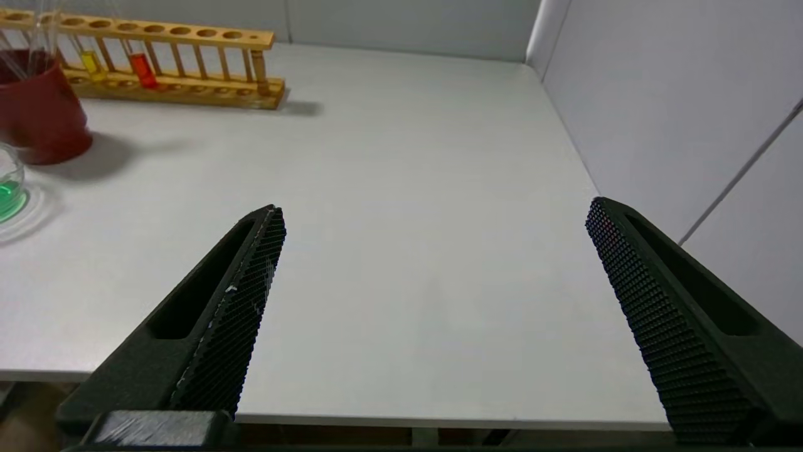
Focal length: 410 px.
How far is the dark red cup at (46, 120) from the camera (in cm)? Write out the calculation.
Real size ≈ 10.6 cm
Edge pixels: (46, 55), (46, 164)
Apparent size = 164 - 55 = 109 px
Depth = focal length * real size / apparent size = 410 * 10.6 / 109 = 39.9 cm
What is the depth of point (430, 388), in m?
0.281
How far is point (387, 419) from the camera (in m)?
0.266
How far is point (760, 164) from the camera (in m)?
0.271
